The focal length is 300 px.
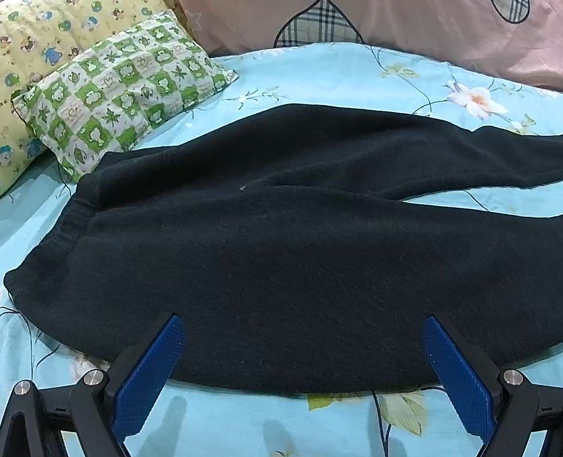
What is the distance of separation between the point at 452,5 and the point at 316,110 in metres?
0.410

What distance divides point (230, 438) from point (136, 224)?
193 millimetres

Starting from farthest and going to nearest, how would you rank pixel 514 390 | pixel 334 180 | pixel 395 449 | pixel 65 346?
pixel 334 180, pixel 65 346, pixel 395 449, pixel 514 390

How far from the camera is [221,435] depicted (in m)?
0.125

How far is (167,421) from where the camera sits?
0.131 m

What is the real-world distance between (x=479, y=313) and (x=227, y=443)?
16.2 centimetres

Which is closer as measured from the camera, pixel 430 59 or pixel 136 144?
pixel 136 144

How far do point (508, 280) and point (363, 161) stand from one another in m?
0.166

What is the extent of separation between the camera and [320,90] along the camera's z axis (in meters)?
0.419

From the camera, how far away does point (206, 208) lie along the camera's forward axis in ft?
0.782

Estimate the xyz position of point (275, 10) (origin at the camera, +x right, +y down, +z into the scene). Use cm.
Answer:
(-2.0, -42.1, 46.3)

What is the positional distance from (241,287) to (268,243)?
0.123 feet

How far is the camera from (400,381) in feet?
0.432

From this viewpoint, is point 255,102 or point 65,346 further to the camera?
point 255,102

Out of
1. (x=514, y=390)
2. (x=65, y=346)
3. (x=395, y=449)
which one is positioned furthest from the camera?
(x=65, y=346)

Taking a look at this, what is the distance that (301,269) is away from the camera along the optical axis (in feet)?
0.609

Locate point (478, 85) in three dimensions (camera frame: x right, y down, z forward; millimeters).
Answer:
(341, -255, 392)

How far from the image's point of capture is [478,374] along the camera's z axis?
0.064 m

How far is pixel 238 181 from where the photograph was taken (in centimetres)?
27.0

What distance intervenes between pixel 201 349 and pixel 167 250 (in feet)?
0.281

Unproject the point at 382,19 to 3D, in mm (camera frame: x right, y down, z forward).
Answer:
(179, -389, 425)

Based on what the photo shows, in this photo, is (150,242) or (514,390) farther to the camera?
(150,242)

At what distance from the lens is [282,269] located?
0.615 feet
